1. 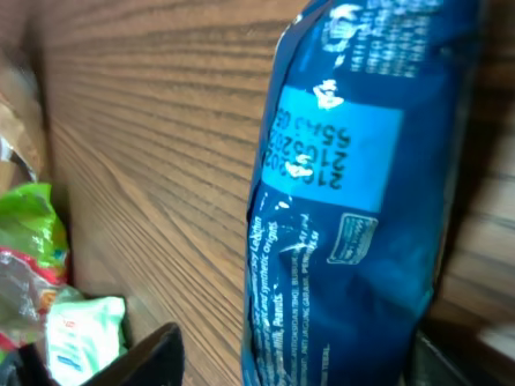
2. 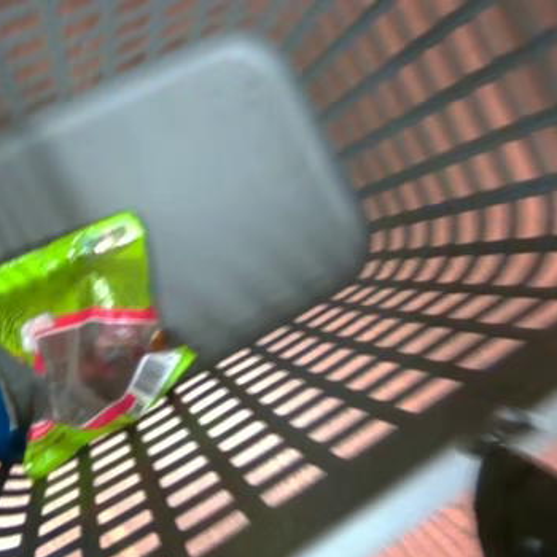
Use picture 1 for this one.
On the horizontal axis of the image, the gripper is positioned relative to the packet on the left.
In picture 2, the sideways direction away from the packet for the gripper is right.
